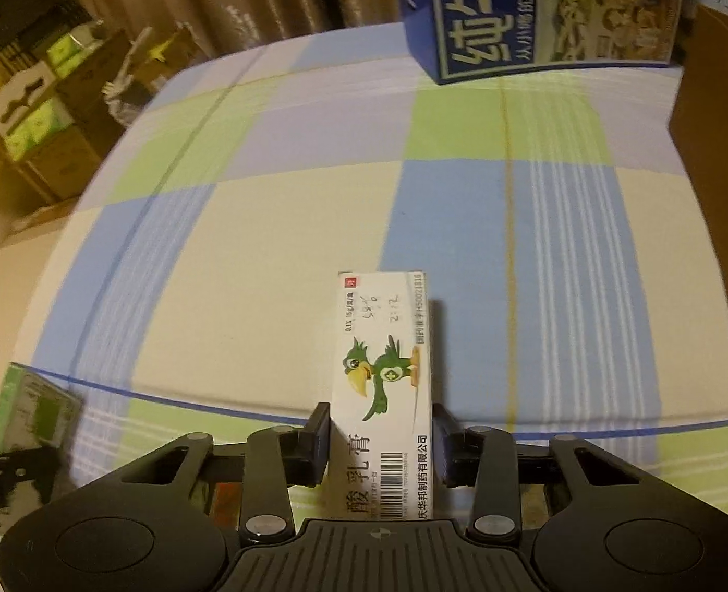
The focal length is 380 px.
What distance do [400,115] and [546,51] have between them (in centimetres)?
15.3

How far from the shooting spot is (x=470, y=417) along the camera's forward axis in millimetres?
162

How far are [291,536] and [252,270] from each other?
0.193 meters

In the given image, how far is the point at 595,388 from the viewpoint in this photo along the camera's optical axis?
153mm

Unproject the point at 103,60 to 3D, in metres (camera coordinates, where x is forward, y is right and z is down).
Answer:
(0.779, -0.747, -0.682)

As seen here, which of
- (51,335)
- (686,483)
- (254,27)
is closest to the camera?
(686,483)

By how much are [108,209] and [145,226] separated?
81mm

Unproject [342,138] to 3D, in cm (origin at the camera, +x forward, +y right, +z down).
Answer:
(28.1, -1.7, -12.0)

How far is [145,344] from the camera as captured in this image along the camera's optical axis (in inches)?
8.80

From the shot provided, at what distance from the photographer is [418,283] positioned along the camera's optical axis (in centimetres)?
15.1

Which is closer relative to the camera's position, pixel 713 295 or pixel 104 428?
pixel 713 295

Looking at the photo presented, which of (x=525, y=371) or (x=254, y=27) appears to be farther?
(x=254, y=27)

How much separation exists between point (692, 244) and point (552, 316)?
0.380 feet

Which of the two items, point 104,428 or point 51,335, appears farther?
point 51,335

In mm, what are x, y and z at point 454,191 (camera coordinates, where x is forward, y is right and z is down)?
(230, 55, -65)

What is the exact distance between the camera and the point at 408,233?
220 mm

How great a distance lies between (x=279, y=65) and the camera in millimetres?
387

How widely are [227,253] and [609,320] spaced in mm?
228

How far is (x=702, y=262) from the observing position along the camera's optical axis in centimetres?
16.8

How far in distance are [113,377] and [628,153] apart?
1.270ft

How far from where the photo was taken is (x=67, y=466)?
19.1 cm

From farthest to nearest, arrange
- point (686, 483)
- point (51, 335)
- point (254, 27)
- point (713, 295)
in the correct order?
point (254, 27), point (51, 335), point (713, 295), point (686, 483)

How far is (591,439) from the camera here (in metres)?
0.143
